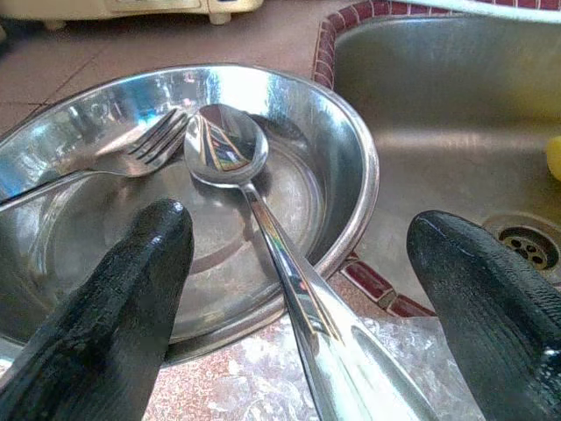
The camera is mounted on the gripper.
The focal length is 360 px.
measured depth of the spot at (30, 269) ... 14.0 centimetres.
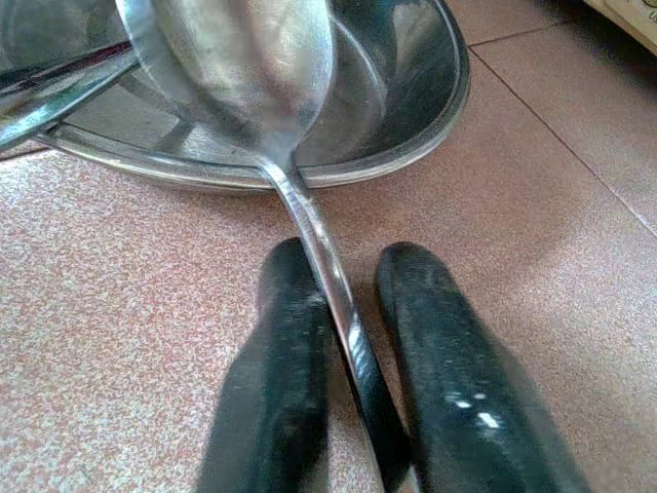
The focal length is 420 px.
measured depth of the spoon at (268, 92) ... 10.3 centimetres.
